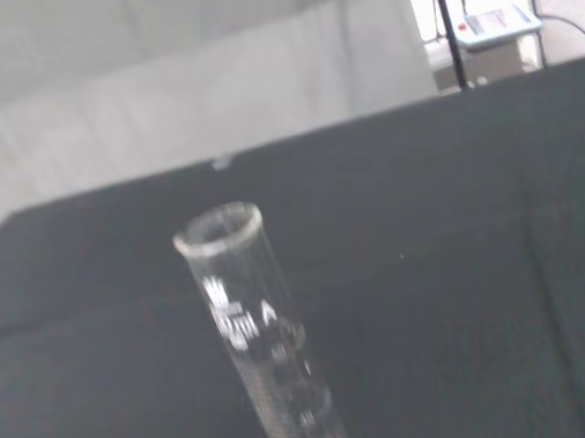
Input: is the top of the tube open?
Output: yes, it's open
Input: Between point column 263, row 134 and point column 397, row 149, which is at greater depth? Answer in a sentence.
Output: Checking point column 263, row 134 against point column 397, row 149, the farther from the camera turns out to be point column 263, row 134.
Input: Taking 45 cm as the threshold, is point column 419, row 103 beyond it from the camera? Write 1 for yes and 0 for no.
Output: 1
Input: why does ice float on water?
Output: ice is less dense than liquid water because its molecules spread out into an open structure when it freezes.
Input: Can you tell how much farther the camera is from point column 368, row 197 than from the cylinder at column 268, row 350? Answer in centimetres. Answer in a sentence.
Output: The additional distance from the camera to point column 368, row 197, beyond the cylinder at column 268, row 350, is 45.2 cm.
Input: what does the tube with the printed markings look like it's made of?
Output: clear glass
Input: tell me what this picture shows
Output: a slightly blurry view of a clear glass measuring cylinder with white markings against a dark surface, with a grey backdrop and some equipment behind it.
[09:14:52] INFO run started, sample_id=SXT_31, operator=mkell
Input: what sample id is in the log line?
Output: SXT_31
